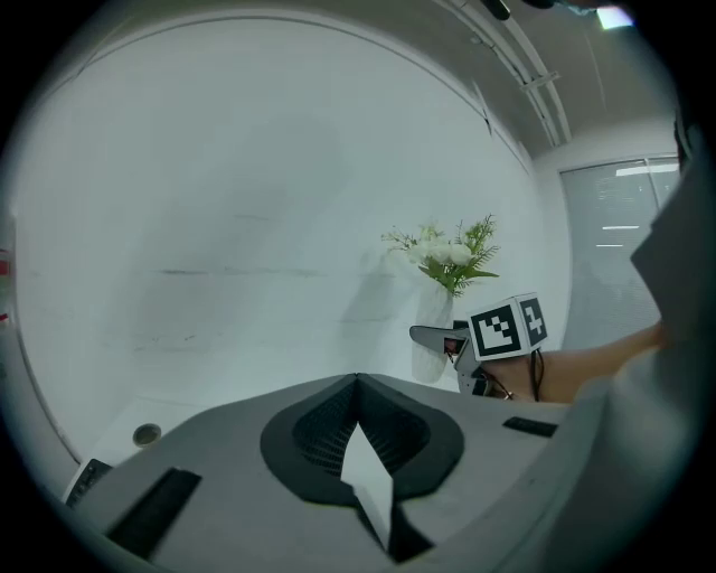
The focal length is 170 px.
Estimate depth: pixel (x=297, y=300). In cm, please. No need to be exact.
36 centimetres.
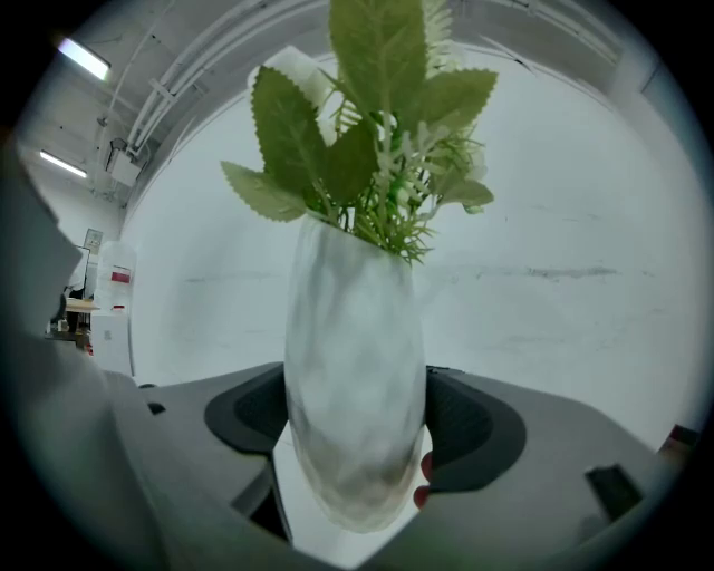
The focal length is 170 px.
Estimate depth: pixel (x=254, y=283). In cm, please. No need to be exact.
31 centimetres.
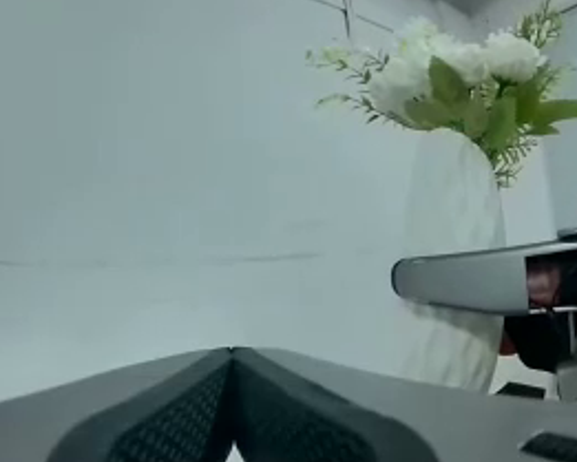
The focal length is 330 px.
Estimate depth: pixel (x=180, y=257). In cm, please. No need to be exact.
110 centimetres.
